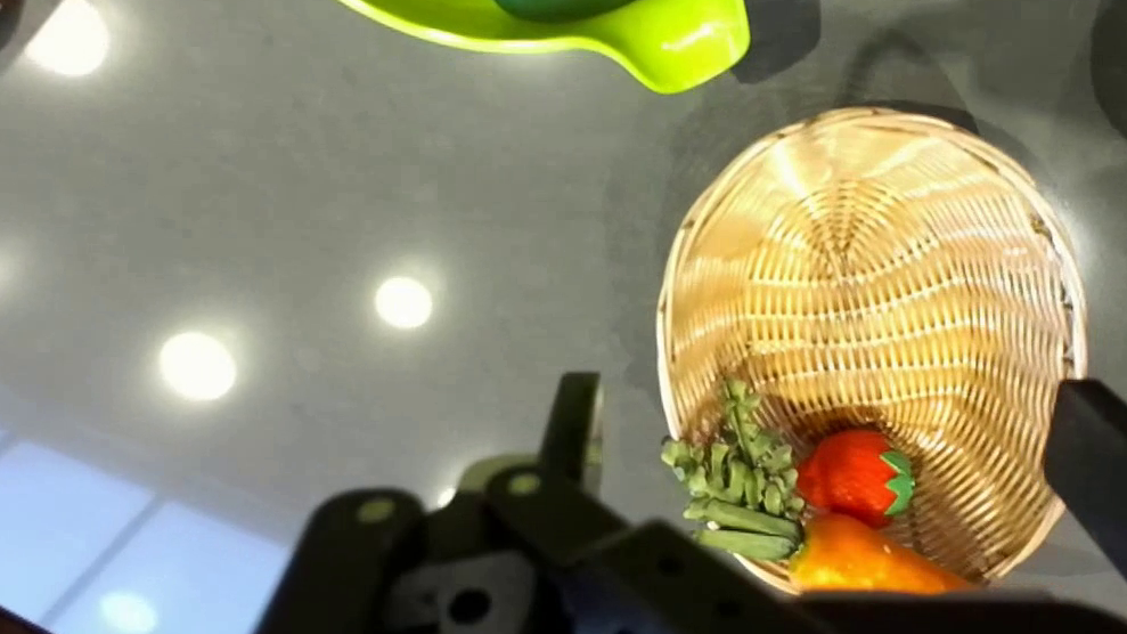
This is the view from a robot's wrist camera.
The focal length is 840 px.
breadth of the red fruit @ (850,478) - 5 centimetres.
measured depth of the grey counter @ (287,194) - 37 centimetres.
the lime-green bowl @ (676,41)-the carrot @ (863,557) closer to camera - The lime-green bowl.
the red fruit @ (850,478) observed depth - 36 centimetres.
the oval wicker basket @ (858,252) camera depth - 35 centimetres.
